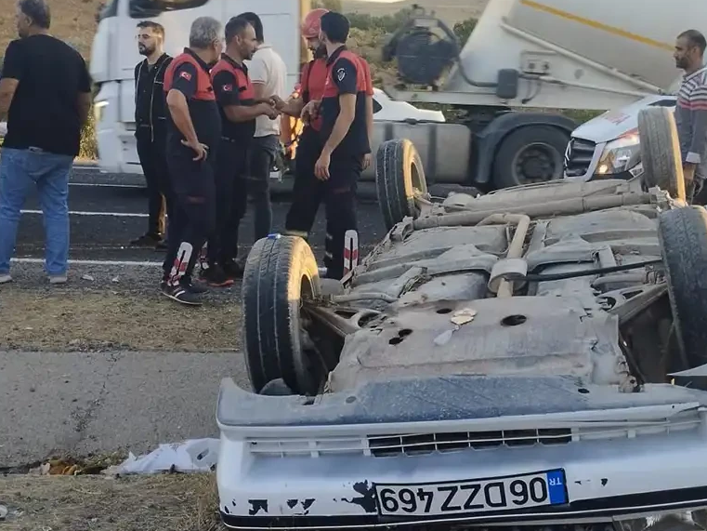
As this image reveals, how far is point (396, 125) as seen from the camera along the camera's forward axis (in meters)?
12.4

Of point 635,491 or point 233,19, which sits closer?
point 635,491

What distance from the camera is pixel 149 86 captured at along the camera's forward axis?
28.6 feet

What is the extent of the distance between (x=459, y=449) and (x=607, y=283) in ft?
4.72

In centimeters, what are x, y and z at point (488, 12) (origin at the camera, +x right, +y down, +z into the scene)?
(151, -283, 1269)

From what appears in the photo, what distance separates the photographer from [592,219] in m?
5.33

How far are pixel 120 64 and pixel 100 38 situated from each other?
1.52 feet

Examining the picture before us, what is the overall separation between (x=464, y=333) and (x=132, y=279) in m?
4.89

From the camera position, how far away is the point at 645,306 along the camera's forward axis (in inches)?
154

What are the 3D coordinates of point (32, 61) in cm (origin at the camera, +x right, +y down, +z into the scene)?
(-205, -130, 754)

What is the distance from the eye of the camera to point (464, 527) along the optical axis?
3318mm

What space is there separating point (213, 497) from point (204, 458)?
0.70 m

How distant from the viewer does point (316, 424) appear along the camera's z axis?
327 centimetres

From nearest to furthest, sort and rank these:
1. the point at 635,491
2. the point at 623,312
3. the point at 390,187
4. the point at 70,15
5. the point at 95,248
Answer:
the point at 635,491 < the point at 623,312 < the point at 390,187 < the point at 95,248 < the point at 70,15

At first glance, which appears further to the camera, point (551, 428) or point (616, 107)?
point (616, 107)

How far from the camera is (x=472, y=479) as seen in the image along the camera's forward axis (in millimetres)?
3113

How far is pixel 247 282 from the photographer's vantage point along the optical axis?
4.25 metres

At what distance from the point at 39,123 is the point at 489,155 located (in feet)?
18.6

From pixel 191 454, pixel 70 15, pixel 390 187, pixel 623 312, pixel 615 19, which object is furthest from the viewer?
pixel 70 15

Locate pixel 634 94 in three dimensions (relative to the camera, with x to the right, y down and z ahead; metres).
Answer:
(3.03, -1.85, 12.06)

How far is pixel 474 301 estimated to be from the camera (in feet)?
13.4

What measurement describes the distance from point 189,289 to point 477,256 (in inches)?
119

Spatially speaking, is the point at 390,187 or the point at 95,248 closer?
the point at 390,187
